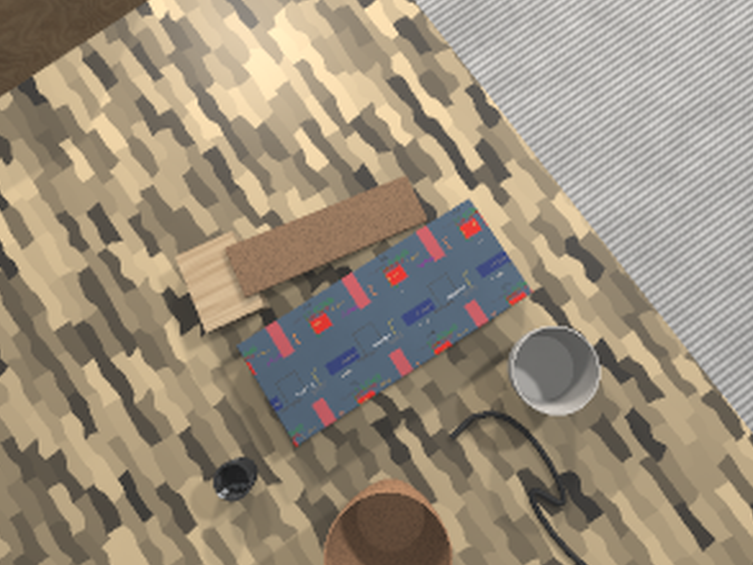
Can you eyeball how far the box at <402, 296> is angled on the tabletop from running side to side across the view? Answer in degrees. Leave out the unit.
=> 32
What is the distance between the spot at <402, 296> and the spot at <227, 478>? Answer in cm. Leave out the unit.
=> 20.5
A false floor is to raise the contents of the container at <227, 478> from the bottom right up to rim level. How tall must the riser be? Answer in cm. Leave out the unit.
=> 2.5
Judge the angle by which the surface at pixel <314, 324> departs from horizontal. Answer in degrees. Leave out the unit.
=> 0
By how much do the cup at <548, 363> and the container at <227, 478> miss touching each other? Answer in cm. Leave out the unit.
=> 21.4
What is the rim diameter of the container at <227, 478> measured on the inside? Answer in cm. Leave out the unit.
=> 2.5
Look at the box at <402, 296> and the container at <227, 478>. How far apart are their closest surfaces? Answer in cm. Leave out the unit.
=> 3.9
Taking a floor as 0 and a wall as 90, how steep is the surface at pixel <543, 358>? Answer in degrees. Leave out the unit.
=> 0
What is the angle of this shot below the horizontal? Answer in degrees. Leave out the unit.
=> 84
